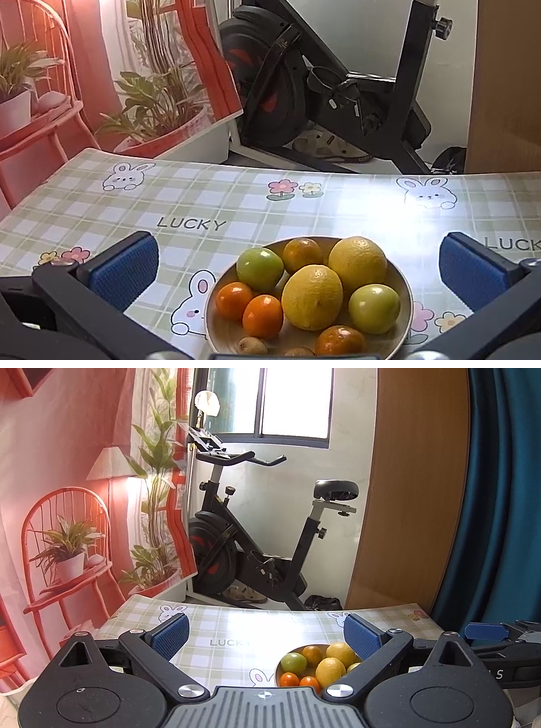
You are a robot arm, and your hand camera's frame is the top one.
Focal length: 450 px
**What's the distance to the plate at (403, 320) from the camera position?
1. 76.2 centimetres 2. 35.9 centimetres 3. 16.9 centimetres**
2.

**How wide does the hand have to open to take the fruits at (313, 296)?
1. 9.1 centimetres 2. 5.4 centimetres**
2.

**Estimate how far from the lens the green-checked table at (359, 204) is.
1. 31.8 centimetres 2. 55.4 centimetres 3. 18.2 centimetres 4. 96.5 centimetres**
2.

